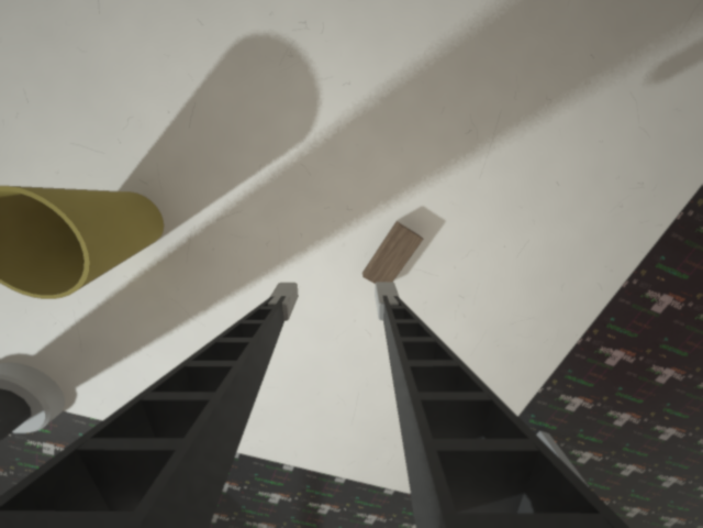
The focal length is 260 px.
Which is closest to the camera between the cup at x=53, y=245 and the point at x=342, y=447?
cup at x=53, y=245

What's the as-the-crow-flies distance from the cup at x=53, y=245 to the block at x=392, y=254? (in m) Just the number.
0.28

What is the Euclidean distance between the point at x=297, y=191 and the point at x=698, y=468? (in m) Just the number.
2.41

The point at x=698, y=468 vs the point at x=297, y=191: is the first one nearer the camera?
No.

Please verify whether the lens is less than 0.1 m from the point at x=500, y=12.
No.

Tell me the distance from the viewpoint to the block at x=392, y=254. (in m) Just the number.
0.25

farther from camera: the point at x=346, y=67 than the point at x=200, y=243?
No.

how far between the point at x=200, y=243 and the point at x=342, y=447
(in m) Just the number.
0.32

